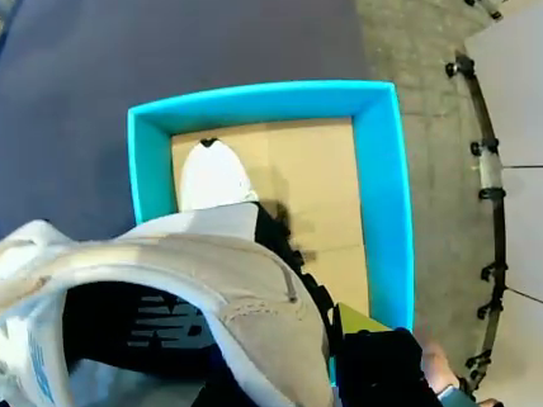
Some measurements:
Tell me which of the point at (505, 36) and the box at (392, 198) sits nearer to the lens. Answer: box at (392, 198)
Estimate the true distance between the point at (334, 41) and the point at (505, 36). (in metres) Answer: 1.286
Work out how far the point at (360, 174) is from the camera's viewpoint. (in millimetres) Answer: 393
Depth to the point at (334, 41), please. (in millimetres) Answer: 394
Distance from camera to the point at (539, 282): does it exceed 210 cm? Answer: No.
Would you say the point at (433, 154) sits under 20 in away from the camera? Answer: No.
